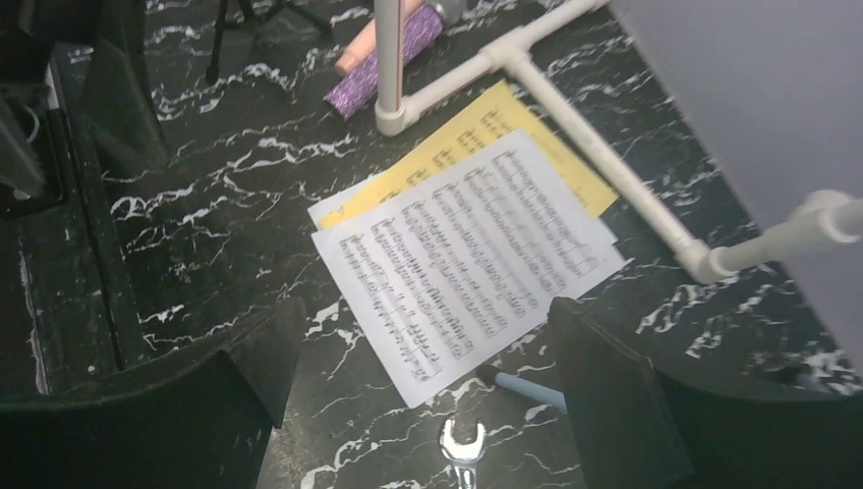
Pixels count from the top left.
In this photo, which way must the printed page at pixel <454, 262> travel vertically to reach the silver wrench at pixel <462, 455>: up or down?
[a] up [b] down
b
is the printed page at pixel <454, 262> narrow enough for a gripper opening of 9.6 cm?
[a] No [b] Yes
a
